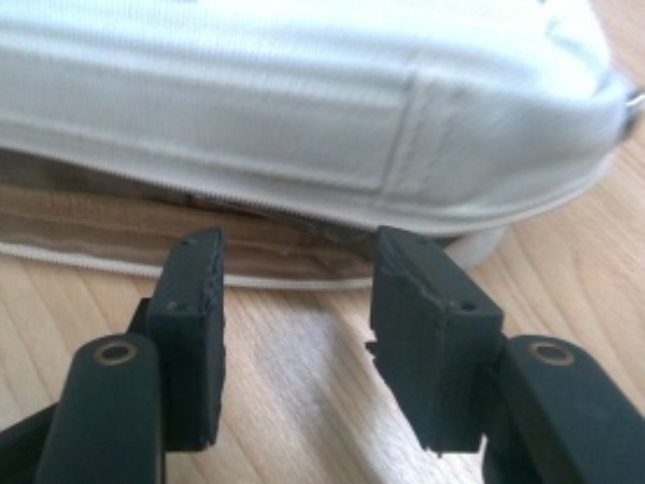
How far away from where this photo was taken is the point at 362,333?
0.130m

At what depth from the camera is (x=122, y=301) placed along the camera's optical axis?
0.125 m

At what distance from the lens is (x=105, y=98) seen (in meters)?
0.091

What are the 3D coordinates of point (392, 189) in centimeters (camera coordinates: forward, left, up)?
(9.0, -1.2, 0.9)

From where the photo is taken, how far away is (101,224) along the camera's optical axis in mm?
130

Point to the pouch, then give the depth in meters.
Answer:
(229, 77), 0.088 meters

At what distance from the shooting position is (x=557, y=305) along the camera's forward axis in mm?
140

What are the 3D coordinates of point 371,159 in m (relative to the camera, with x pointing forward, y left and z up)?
(0.101, -0.009, 0.016)

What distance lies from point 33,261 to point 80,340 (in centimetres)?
2.7

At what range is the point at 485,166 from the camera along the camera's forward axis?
10.6 cm

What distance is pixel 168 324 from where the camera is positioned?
0.069 m

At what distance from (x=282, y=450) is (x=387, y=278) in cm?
5.2

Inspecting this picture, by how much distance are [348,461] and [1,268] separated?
10.1cm

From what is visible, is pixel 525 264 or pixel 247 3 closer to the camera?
pixel 247 3

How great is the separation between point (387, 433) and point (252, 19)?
9.3cm

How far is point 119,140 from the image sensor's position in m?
0.097

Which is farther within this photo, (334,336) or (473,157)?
(334,336)
